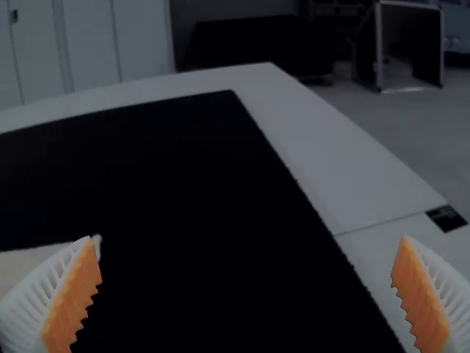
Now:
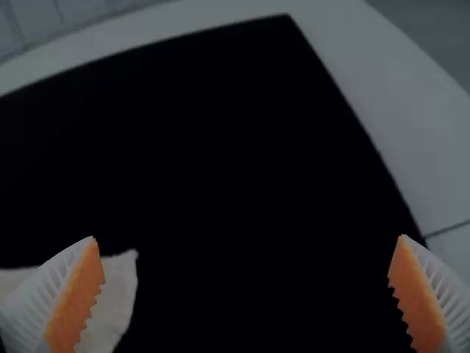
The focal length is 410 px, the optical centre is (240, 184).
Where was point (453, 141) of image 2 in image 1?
[362, 177]
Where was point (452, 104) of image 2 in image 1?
[364, 155]
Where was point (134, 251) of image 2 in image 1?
[98, 235]
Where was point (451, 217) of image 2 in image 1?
[357, 220]
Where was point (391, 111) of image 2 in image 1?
[308, 161]
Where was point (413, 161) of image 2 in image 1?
[325, 189]
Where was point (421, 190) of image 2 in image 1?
[331, 205]
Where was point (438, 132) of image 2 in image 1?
[349, 172]
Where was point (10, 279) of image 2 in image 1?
out of view
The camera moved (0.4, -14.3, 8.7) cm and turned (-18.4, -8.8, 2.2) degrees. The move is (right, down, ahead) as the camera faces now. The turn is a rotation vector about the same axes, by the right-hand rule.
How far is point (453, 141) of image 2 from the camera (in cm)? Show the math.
Same point in image 1: (362, 177)
Lens distortion: too large to triangulate
Depth by eye ≈ 42.0 cm
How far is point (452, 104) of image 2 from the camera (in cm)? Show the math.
Same point in image 1: (364, 155)
Lens distortion: too large to triangulate
Depth by eye ≈ 46.8 cm
